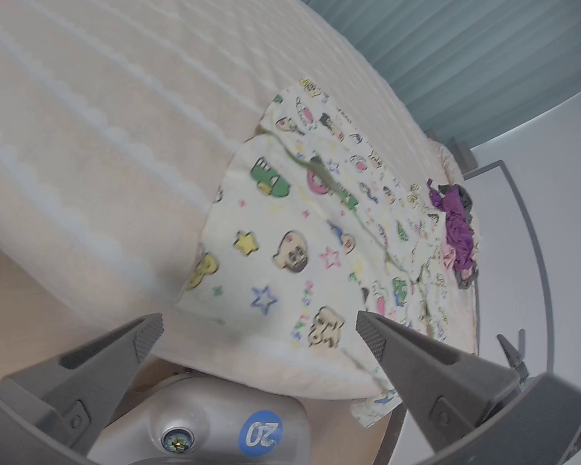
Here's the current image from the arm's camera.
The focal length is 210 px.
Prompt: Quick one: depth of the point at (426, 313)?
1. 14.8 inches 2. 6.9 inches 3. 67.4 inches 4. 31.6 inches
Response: 1

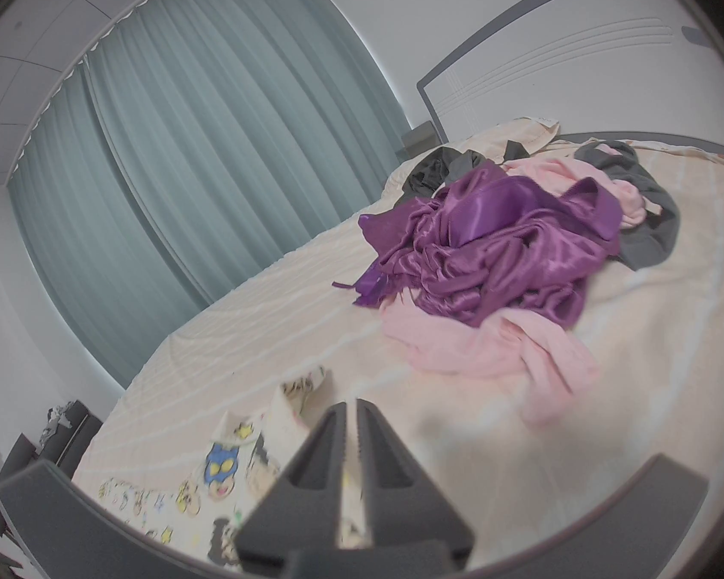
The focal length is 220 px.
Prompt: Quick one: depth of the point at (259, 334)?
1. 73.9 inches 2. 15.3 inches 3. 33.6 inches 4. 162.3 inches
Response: 2

